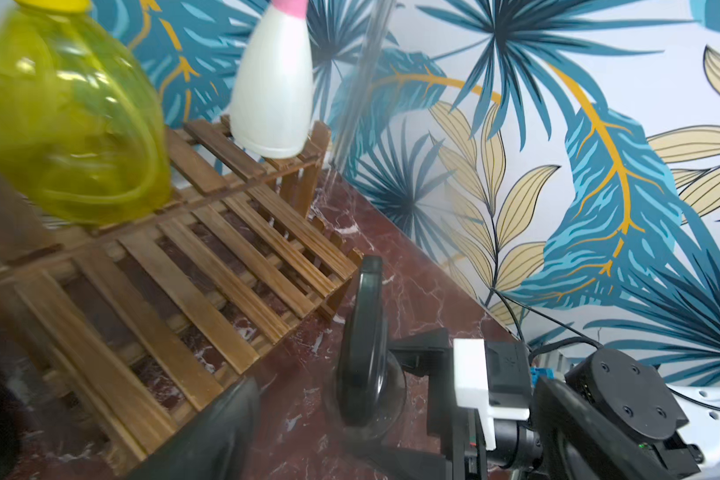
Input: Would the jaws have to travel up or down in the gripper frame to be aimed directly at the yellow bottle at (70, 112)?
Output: It's up in the gripper's frame.
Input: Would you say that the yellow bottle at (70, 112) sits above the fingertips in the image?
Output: Yes.
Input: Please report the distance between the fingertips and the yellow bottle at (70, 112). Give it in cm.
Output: It measures 21.8 centimeters.
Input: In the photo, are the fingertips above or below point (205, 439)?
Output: In the photo, the fingertips are above point (205, 439).
